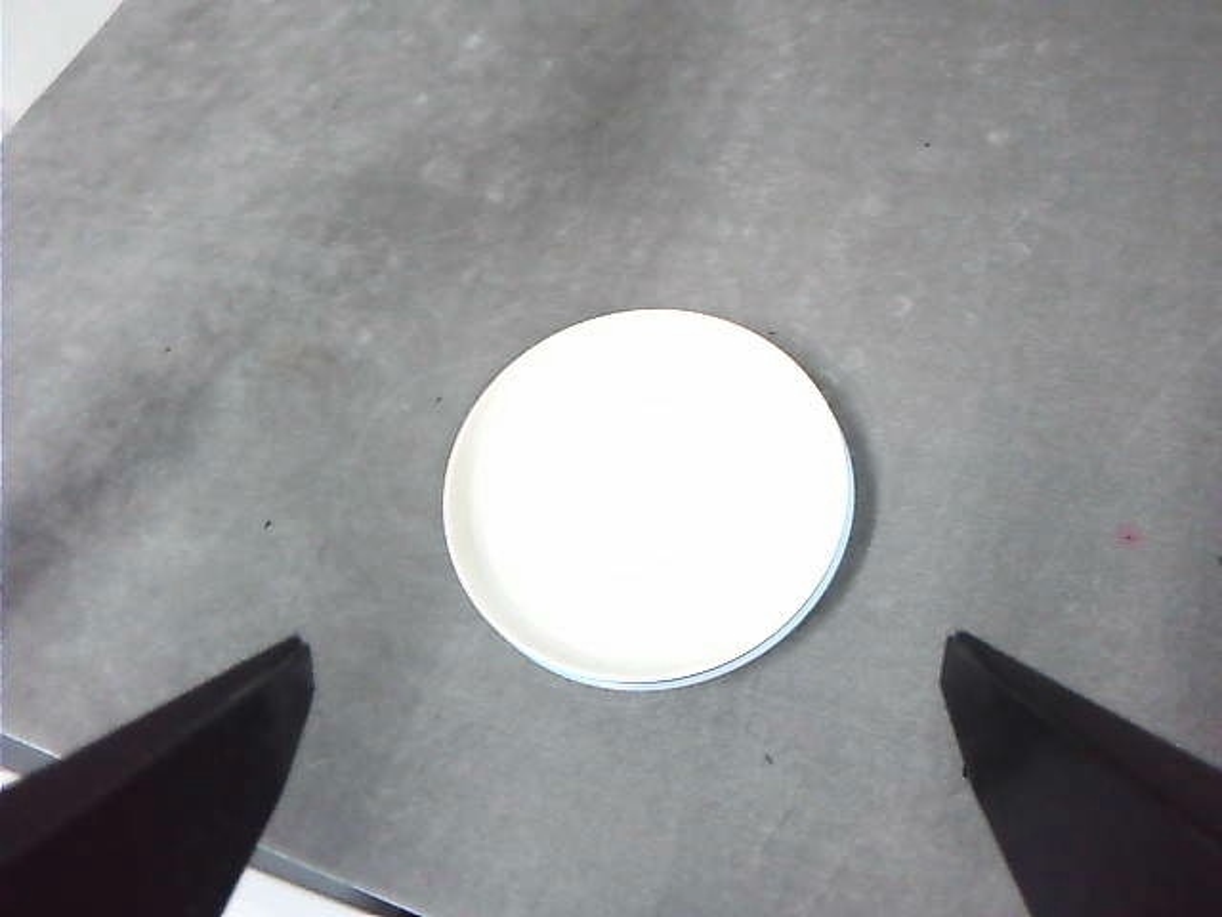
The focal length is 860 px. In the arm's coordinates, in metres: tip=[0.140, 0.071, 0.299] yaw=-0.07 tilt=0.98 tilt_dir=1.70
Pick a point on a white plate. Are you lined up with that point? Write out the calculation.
White plate: at (648, 495)
Going straight down, the gripper lands at: (815, 897)
Offset right in the image ≈ -0.064 m
Offset up in the image ≈ 0.189 m
Image right, in the arm's axes = (cos(yaw), sin(yaw)) = (cos(-0.07), sin(-0.07)) = (0.998, -0.070)
Image up, in the arm's axes = (-sin(yaw), cos(yaw)) = (0.070, 0.998)
Move = offset right × image right + offset up × image up = -0.064 × (0.998, -0.070) + 0.189 × (0.070, 0.998) = (-0.051, 0.193) m
Target = tip + move = (0.140, 0.071) + (-0.051, 0.193) = (0.089, 0.264) m
Distance to move = √((-0.051)² + 0.193²) = 0.200 m
Lined up (within 0.02 m)? 0.200 ≥ 0.02, so no
